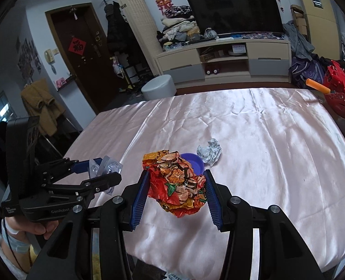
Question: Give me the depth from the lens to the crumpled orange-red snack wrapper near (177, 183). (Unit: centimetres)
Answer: Around 11.2 centimetres.

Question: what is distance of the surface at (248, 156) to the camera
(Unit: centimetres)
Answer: Around 24.7 centimetres.

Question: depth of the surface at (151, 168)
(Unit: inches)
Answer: Around 4.8 inches.

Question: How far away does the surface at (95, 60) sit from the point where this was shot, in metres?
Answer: Around 1.859 metres.

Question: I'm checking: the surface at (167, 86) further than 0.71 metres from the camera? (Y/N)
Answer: Y.

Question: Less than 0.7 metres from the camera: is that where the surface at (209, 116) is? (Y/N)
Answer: Y.

